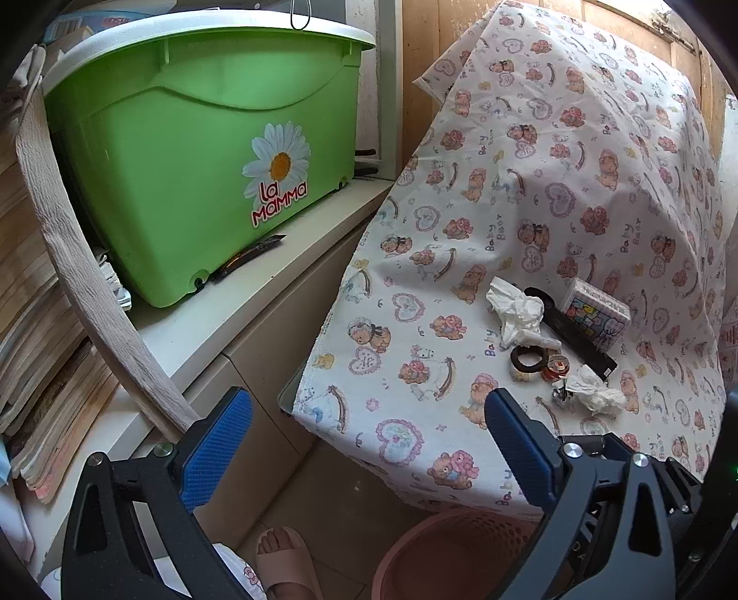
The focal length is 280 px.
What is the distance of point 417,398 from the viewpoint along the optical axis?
0.202 metres

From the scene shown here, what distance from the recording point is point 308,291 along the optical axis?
0.354 metres

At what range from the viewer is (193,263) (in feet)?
0.797

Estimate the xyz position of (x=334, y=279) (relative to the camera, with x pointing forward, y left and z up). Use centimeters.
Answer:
(39.9, 4.7, 4.0)

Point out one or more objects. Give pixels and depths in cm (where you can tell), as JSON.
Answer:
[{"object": "green La Mamma box", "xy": [199, 157], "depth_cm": 19.1}, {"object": "white cabinet", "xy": [258, 314], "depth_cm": 29.3}, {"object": "slipper", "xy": [286, 563]}, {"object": "pink basket", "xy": [461, 549]}]

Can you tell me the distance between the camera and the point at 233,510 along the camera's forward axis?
1.083 ft

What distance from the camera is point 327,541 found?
1.352ft

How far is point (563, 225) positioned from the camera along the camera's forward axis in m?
0.226

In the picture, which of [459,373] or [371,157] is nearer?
[459,373]

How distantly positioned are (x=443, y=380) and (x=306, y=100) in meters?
0.335

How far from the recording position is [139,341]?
160 millimetres

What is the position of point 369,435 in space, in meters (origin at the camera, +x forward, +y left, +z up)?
(0.181, -0.001, -0.087)

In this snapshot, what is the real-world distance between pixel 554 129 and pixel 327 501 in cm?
70.9

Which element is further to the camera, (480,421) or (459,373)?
(459,373)

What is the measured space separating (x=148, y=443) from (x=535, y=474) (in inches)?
11.05

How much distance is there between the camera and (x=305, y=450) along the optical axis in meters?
0.518

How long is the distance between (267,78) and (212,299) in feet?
0.770

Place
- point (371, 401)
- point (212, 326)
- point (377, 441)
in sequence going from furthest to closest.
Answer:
1. point (212, 326)
2. point (371, 401)
3. point (377, 441)
